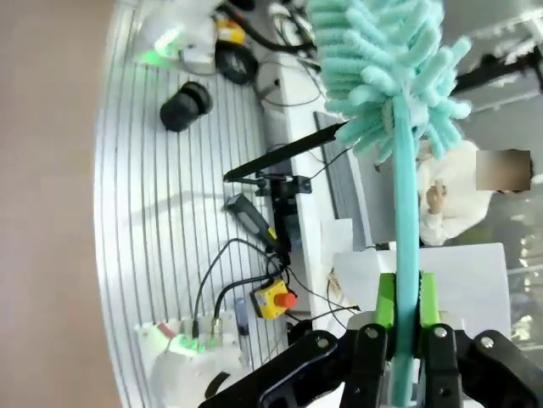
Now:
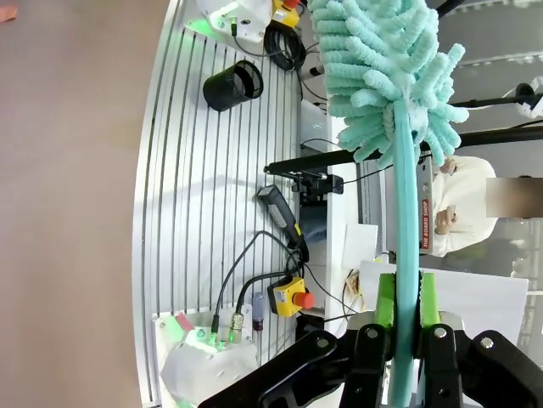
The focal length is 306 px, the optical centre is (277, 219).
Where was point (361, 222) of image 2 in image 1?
[337, 218]
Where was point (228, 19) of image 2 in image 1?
[175, 46]
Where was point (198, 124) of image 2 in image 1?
[158, 147]
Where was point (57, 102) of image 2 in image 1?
[26, 144]
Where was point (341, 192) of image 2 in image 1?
[309, 191]
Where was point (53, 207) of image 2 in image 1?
[31, 235]
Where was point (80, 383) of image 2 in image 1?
[70, 392]
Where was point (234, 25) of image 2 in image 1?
[180, 50]
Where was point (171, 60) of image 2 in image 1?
[126, 93]
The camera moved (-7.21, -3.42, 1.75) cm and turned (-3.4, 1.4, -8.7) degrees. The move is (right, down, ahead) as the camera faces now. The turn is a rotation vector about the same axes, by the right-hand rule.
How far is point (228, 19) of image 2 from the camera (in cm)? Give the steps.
Match in image 1: (175, 46)
Lens distortion: too large to triangulate
Depth: about 52.8 cm
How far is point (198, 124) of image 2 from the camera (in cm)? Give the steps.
Match in image 1: (158, 147)
Lens distortion: too large to triangulate
Depth: about 49.5 cm
